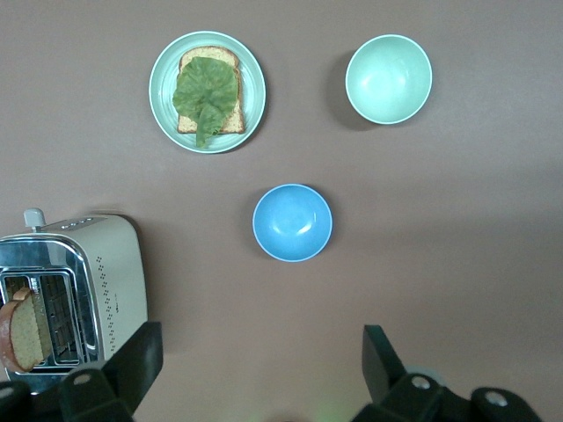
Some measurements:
Q: If you cut the photo in half but wanted to keep the bowl at (x=390, y=69), which half would you throw away, right or left?
A: left
Q: If this photo were printed on thin paper, held up to a light and viewed from the back, on which side would the plate at (x=164, y=70) be: right or left?
A: right
Q: Which side of the plate at (x=164, y=70) would you tap to send it away from the middle of the picture, right or left?
A: right
